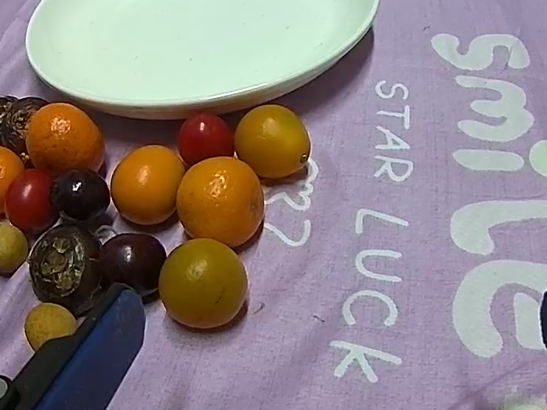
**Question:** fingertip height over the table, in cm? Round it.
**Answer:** 6cm

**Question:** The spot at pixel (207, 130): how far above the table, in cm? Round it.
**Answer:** 3cm

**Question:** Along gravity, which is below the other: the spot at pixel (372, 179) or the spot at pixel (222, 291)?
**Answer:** the spot at pixel (372, 179)

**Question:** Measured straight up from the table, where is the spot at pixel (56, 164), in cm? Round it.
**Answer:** 3cm

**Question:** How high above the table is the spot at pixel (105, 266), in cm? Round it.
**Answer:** 2cm

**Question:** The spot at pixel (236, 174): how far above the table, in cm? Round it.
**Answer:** 3cm

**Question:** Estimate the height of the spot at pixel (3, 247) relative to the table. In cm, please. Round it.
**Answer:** 2cm

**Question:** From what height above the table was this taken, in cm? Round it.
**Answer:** 18cm

